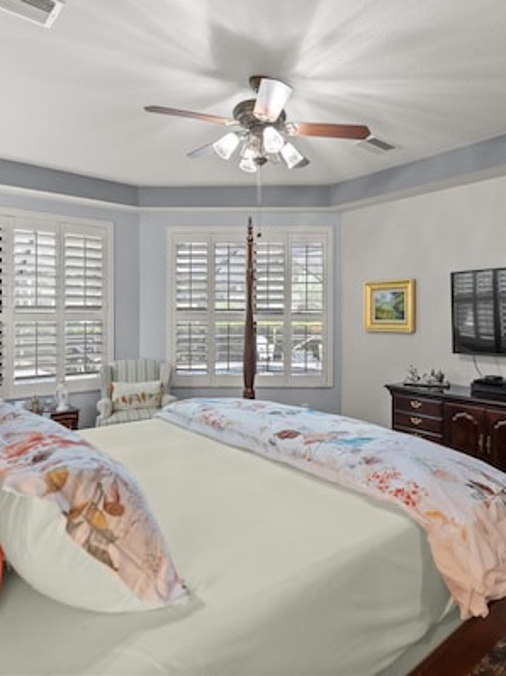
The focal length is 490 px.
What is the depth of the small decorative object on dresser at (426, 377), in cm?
409.4
